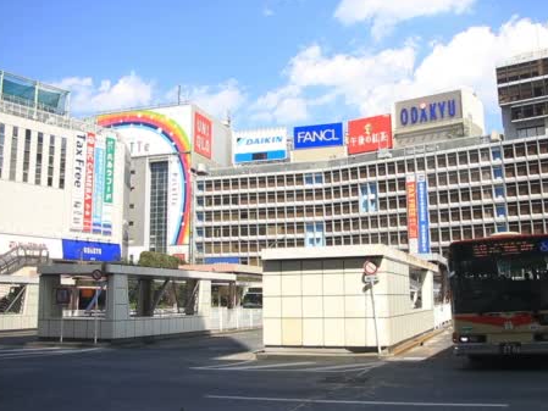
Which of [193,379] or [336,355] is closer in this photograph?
[193,379]

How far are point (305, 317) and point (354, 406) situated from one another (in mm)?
9714

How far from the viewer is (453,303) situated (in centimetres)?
1510

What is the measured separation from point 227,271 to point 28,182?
41016mm

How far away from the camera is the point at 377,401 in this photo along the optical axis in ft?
34.0

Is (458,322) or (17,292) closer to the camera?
(458,322)

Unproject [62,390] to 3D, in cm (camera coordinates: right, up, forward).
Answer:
(-420, -369, 1223)

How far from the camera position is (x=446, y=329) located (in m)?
32.0

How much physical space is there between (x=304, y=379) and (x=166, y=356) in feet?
27.3

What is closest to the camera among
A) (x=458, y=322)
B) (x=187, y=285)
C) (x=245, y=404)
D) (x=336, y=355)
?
(x=245, y=404)

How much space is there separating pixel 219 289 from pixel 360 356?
22.8 meters

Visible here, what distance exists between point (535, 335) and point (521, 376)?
1.17 metres

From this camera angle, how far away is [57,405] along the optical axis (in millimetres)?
10507

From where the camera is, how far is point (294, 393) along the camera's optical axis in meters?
11.6

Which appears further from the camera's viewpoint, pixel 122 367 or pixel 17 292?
pixel 17 292

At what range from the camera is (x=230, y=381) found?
13681mm

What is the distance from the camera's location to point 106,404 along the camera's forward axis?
10589 millimetres

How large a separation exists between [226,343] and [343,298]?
374 inches

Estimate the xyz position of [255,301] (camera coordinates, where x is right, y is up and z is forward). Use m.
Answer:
(-1.87, -9.90, 63.06)

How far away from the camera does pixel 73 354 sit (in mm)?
21655

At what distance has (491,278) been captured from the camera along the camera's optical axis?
48.2ft

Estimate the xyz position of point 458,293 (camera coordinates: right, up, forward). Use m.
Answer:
(4.48, -2.14, 14.91)

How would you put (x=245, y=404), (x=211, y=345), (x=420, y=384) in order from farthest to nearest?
(x=211, y=345)
(x=420, y=384)
(x=245, y=404)
